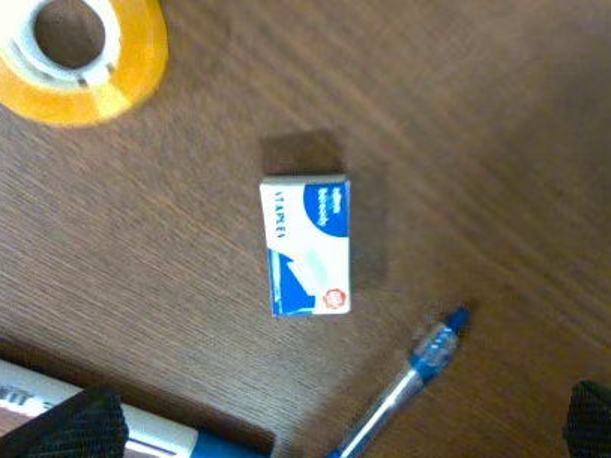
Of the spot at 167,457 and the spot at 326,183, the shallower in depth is the spot at 326,183.
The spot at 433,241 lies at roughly 19.7 cm from the camera.
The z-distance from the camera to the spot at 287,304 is 18.5 cm.
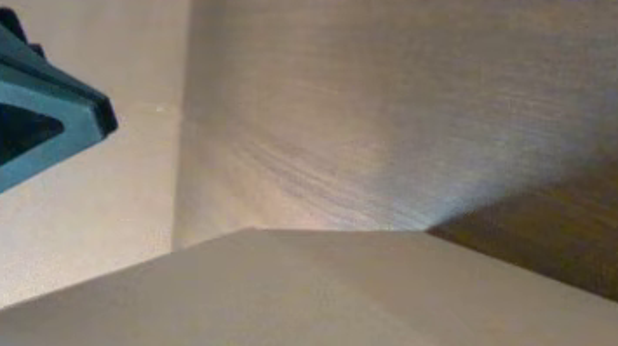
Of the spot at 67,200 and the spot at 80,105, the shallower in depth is the spot at 80,105.
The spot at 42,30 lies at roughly 86.8 cm from the camera.
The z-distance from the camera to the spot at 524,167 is 24.4 cm.
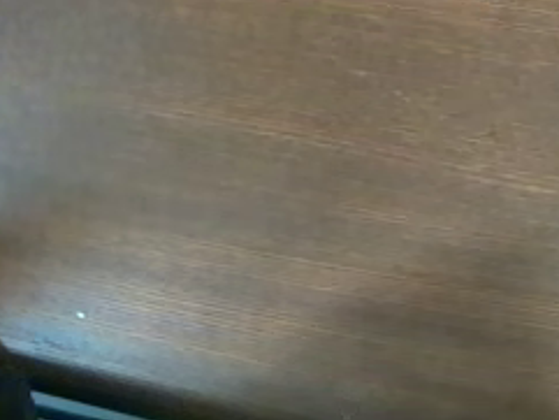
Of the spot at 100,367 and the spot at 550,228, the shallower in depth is the spot at 550,228.
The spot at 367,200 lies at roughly 38.1 cm from the camera.
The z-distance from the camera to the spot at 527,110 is 35.0 cm.
